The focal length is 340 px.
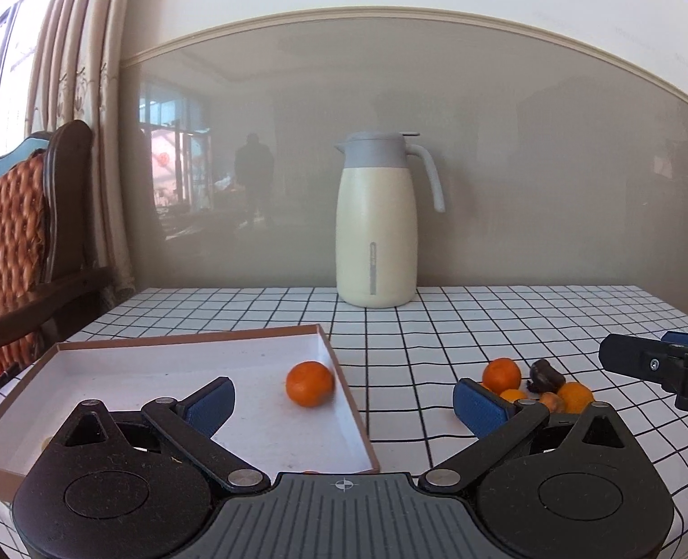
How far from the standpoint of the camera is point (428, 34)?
1.702 feet

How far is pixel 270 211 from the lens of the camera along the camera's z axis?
633 millimetres

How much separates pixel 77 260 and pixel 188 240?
261 millimetres

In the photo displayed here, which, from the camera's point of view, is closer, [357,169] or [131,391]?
[131,391]

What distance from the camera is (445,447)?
0.762 ft

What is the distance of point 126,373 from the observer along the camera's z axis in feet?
1.043

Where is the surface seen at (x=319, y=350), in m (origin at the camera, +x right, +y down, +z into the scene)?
(-0.026, 0.074, 0.349)

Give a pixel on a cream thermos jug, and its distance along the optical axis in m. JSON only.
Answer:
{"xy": [377, 223], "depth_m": 0.488}

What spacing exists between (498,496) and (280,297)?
21.71 inches

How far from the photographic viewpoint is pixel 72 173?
0.507 m

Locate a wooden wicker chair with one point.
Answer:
(25, 240)

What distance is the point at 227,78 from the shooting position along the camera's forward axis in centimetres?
56.6

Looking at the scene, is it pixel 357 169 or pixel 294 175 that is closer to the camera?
pixel 357 169

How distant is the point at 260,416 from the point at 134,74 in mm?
783

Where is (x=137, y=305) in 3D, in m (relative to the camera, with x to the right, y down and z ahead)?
(-0.390, 0.044, 0.549)

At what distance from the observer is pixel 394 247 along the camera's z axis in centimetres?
49.8

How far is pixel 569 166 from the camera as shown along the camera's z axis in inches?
22.10

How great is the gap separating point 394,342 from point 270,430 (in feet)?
0.678

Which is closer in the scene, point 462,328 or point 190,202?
point 462,328
